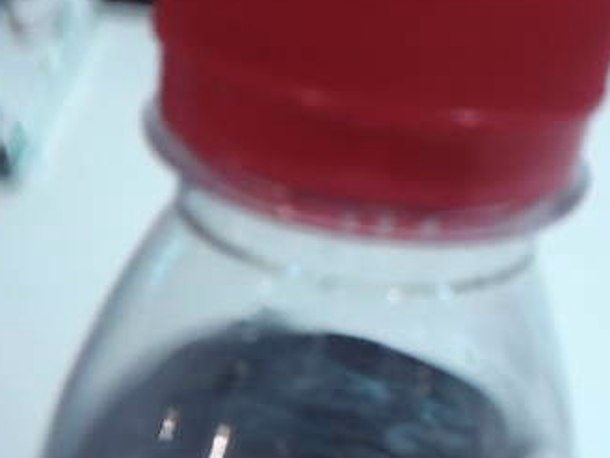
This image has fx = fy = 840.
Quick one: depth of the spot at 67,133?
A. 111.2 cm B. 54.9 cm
B
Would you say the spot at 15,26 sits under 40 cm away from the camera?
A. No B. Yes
A
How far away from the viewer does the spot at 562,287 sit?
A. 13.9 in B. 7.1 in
A
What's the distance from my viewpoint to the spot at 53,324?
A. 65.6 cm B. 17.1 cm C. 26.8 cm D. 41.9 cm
D
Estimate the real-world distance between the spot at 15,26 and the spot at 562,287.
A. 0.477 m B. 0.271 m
A
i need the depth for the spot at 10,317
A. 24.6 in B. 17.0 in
B
